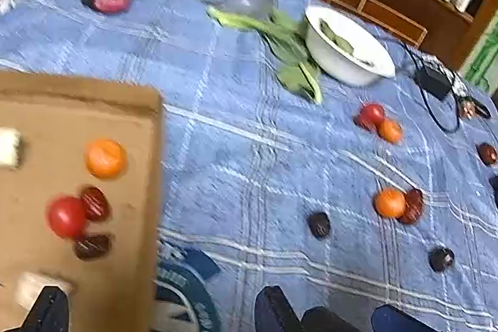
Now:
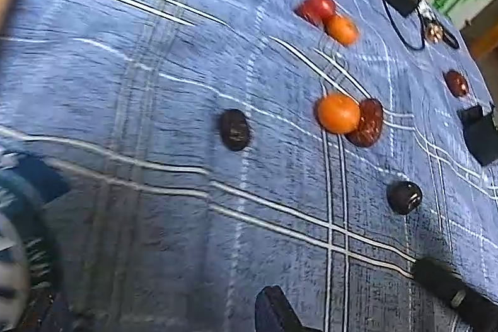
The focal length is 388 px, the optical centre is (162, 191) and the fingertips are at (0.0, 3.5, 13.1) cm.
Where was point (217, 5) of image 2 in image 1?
[298, 126]
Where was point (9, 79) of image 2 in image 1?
[170, 197]
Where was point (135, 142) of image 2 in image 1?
[257, 238]
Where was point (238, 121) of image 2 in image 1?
[322, 220]
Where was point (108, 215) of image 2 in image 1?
[245, 287]
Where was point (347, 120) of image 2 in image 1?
[395, 208]
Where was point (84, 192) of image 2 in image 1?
[229, 273]
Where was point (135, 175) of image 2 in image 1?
[260, 261]
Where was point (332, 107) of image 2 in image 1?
[384, 200]
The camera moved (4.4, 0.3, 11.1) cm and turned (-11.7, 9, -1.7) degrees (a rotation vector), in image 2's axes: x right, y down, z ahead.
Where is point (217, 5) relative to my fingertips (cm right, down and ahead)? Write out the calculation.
Match in image 1: (298, 126)
Lens distortion: too large to triangulate
Estimated depth: about 29.3 cm
Right of the camera: about 4.5 cm
Down from the camera: about -15.5 cm
From the fingertips = (right, down, depth) - fingertips = (4.5, -15.5, 29.3) - (0.0, 3.5, 13.1) = (4.5, -19.0, 16.2) cm
Between the fingers? no
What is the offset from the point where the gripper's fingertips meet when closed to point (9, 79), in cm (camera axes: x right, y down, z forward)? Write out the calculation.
Match in image 1: (170, 197)
Lens distortion: too large to triangulate
Estimated depth: about 20.5 cm
Right of the camera: about -8.8 cm
Down from the camera: about -6.5 cm
From the fingertips = (right, down, depth) - fingertips = (-8.8, -6.5, 20.5) - (0.0, 3.5, 13.1) = (-8.8, -10.0, 7.4) cm
Between the fingers? no
